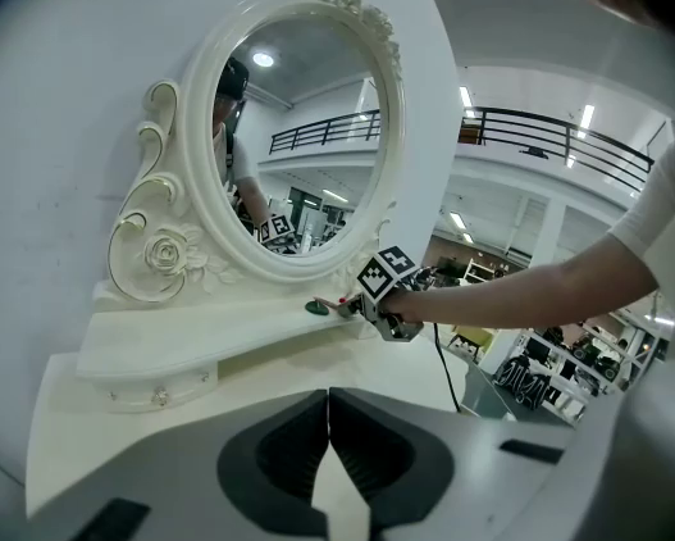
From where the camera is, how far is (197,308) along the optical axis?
278mm

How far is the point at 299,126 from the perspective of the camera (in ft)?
14.27

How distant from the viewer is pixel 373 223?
56.3 centimetres

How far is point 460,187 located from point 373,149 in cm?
167.2

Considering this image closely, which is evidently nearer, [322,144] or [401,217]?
[401,217]

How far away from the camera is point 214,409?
0.20m

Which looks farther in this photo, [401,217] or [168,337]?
[401,217]

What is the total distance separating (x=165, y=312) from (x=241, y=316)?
0.414 feet

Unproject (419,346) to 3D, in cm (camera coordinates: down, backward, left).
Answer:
(24.9, -59.2, -27.7)

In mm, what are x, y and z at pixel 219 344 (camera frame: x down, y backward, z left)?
(98, -224, 161)

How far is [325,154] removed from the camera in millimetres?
3892

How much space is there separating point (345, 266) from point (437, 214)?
2.655 ft

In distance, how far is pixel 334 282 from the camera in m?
0.54

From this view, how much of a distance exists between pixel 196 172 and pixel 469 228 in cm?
553.7

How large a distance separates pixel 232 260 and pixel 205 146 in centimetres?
18.3

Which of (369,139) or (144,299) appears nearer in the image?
(144,299)

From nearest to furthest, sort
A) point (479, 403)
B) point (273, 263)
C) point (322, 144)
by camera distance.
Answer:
point (273, 263) < point (479, 403) < point (322, 144)

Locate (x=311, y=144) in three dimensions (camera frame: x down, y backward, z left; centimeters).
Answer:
(-300.2, -420.9, 56.3)

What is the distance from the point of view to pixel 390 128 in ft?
1.68

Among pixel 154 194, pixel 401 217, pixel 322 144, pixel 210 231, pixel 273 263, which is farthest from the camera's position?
pixel 322 144

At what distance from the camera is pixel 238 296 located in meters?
0.34

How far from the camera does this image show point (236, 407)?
0.22 metres

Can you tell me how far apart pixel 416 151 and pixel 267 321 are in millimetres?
745
